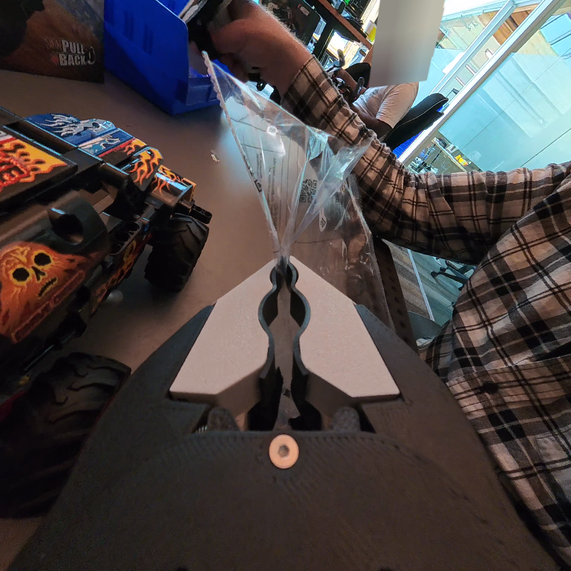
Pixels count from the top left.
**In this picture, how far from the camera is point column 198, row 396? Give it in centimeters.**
Looks like 6.4 centimeters.

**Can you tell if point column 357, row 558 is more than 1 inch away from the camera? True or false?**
True.

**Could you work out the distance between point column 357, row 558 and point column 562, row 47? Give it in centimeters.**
It comes to 463.8 centimeters.

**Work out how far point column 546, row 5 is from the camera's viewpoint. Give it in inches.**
96.6 inches, roughly.

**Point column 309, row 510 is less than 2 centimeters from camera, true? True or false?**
False.

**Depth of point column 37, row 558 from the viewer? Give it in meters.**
Its depth is about 0.040 meters.

